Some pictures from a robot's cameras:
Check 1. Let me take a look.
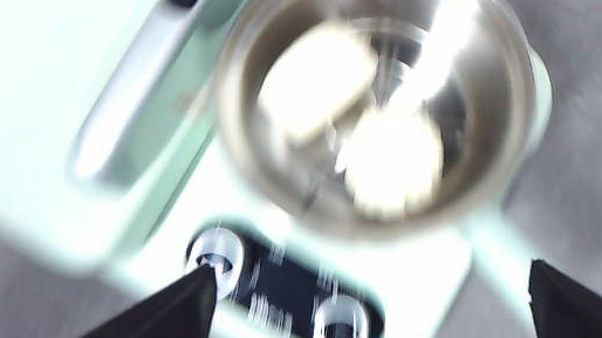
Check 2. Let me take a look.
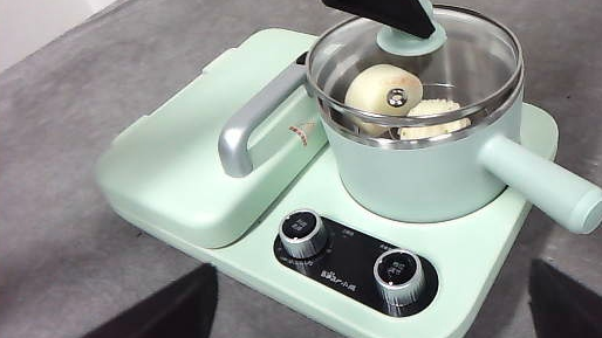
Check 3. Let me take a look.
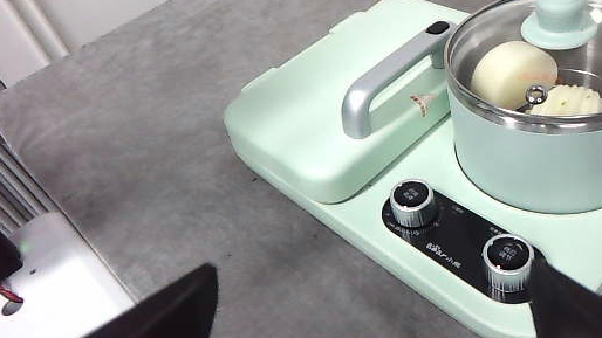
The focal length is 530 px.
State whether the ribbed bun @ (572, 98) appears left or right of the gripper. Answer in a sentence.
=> I'm going with right.
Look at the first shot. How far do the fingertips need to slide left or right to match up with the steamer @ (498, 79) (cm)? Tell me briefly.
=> About 6.0 centimetres right.
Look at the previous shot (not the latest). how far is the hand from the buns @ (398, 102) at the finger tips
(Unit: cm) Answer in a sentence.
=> I estimate 29.5 centimetres.
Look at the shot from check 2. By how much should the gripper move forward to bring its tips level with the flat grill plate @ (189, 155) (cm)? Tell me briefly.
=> Roughly 31.6 centimetres ahead of the tips.
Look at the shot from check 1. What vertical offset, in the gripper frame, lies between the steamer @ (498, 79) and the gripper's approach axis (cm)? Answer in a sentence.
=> Moving 1.3 centimetres up aligns it.
